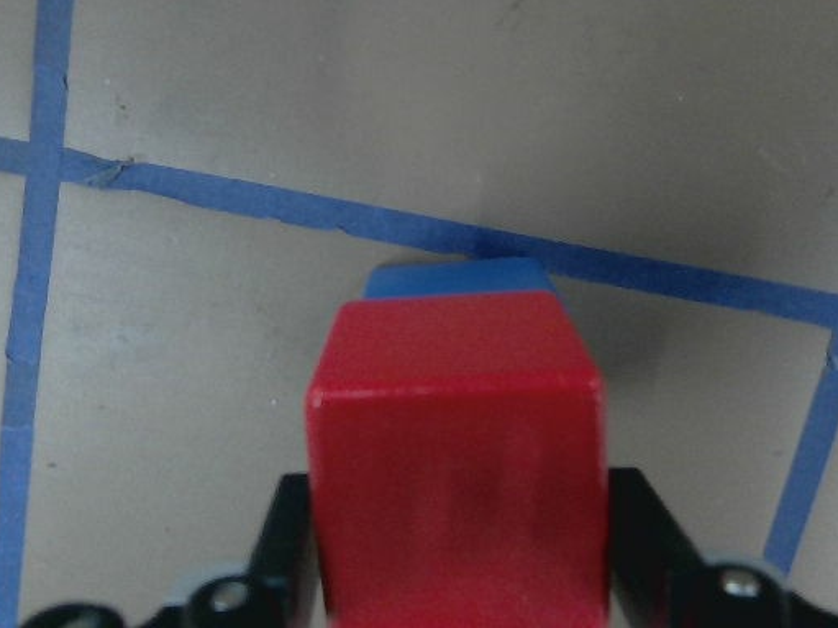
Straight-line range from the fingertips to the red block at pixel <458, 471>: 3.3 cm.
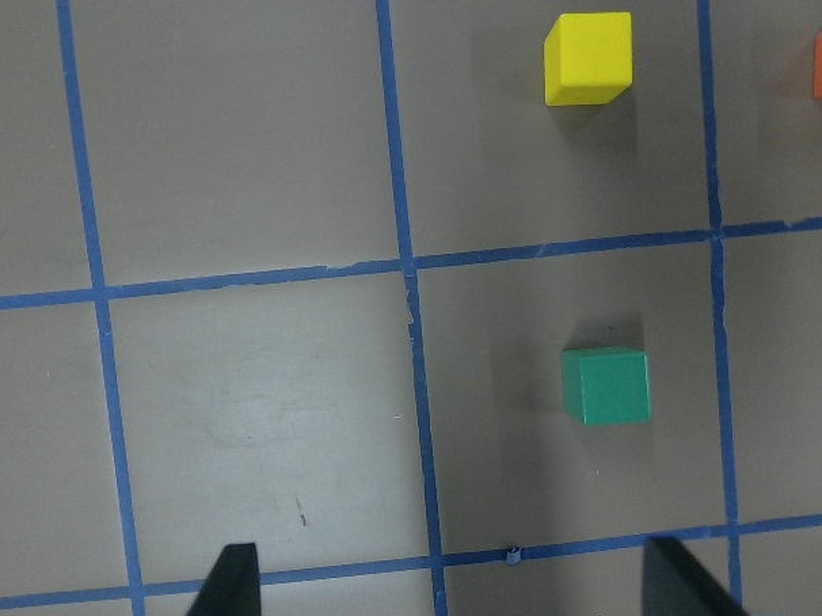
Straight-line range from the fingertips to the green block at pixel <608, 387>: 31.6 cm.
